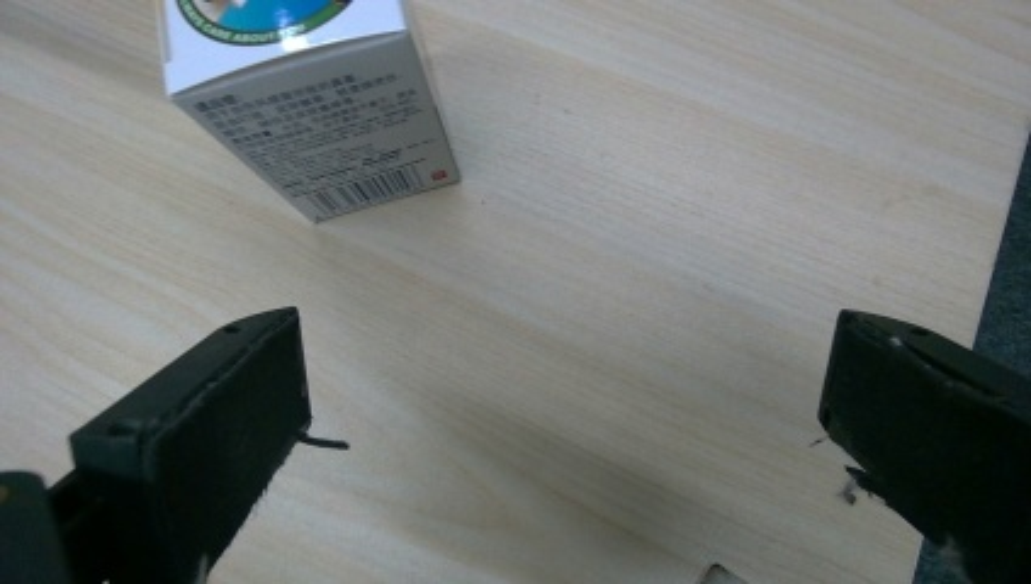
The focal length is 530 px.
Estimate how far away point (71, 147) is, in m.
0.17
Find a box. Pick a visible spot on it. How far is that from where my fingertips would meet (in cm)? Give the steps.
Where the fingertips would meet: pixel (556, 322), depth ≈ 11.2 cm
Box: pixel (295, 74), depth ≈ 9.7 cm
Forward = object depth − fingertip depth = 9.7 − 11.2 = -1.5 cm
Right of the fingertips ≈ -4.9 cm
Down from the fingertips ≈ -4.7 cm
Distance = √(forward² + right² + down²) = √((-1.5)² + (-4.9)² + (-4.7)²) = 7.0 cm
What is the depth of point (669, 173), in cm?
15.4
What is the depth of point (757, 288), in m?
0.14
